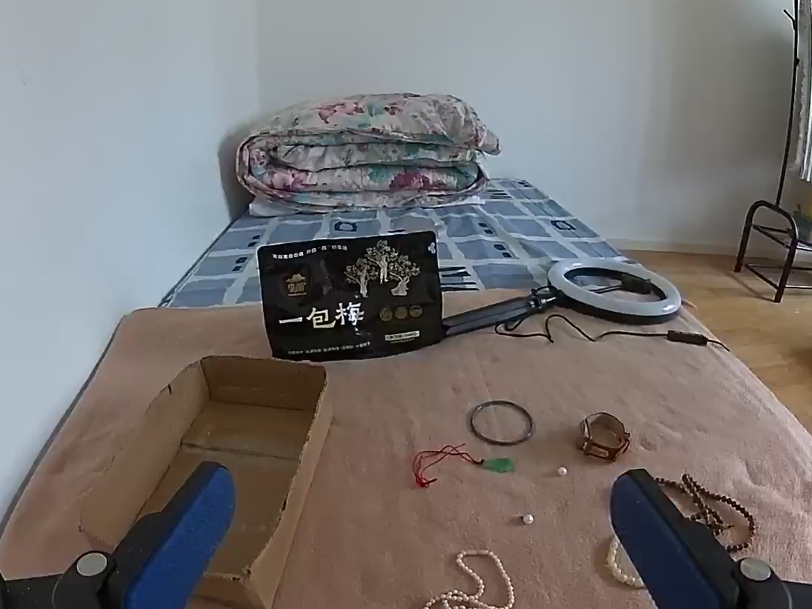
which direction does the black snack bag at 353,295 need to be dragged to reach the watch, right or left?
right

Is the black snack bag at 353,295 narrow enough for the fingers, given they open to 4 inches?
No.

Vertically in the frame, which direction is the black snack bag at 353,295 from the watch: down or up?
up

